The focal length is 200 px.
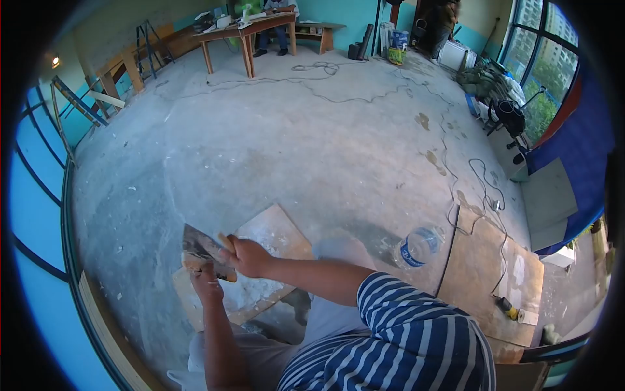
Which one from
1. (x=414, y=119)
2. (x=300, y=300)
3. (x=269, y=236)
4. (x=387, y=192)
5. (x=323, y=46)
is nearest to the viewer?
(x=300, y=300)

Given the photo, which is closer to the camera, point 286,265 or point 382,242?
point 286,265

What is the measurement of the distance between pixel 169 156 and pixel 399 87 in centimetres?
224.6

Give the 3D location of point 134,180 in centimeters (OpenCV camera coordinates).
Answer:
(-145.2, -13.2, 108.1)

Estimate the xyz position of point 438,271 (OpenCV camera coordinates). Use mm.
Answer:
(646, 393, 860)

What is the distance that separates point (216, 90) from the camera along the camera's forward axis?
1730mm

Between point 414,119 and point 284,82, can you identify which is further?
point 284,82

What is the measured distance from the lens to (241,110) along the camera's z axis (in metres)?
1.521

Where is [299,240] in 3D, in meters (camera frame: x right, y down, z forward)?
(-0.084, 0.210, 0.955)

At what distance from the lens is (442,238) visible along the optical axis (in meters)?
0.599

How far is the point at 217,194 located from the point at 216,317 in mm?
857

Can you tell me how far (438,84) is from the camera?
1917 mm

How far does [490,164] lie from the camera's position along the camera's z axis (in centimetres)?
123.0

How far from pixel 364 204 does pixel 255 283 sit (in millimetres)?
693

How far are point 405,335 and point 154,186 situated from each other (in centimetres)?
155.7

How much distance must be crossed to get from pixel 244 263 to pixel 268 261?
0.179ft

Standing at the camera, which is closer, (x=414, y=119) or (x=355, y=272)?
(x=355, y=272)

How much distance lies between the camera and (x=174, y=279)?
0.811m

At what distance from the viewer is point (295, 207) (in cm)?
105.9

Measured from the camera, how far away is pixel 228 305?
0.755 m

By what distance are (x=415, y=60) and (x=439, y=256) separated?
3.073m

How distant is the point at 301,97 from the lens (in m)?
1.599

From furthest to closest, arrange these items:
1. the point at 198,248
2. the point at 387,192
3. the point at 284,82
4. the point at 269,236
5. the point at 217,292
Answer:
the point at 284,82 > the point at 387,192 > the point at 269,236 > the point at 198,248 > the point at 217,292
